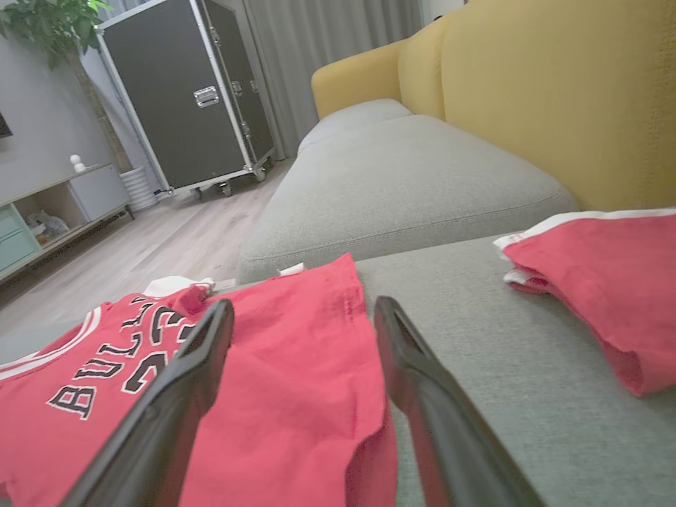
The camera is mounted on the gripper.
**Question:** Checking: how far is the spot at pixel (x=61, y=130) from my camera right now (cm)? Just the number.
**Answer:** 259.6

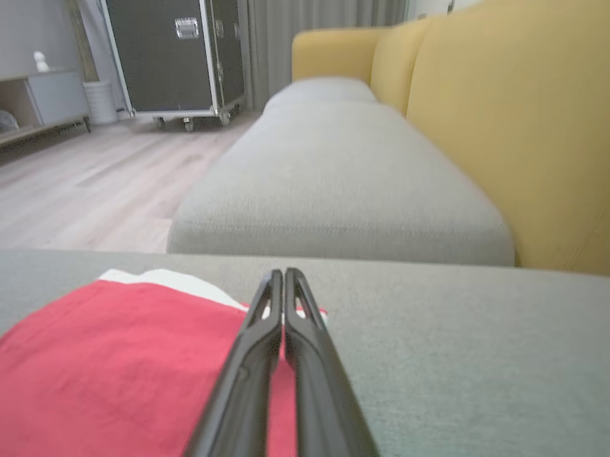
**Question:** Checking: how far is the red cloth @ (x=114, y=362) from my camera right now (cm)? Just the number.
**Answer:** 13.3

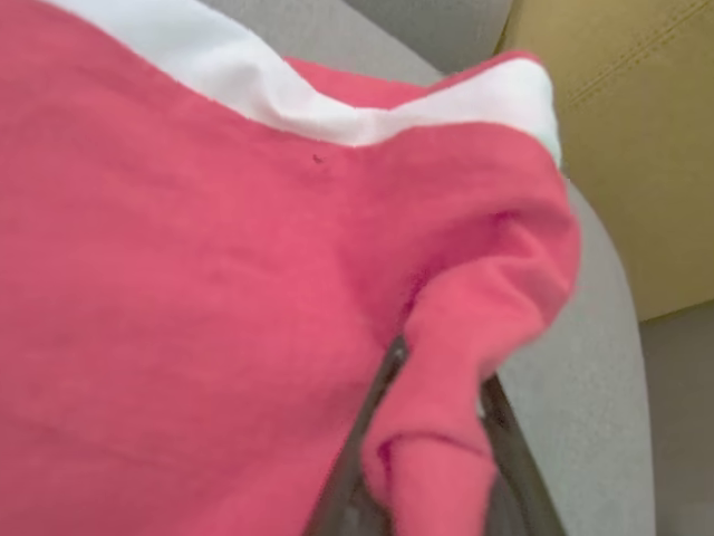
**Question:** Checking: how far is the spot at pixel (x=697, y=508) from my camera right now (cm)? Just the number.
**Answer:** 48.0

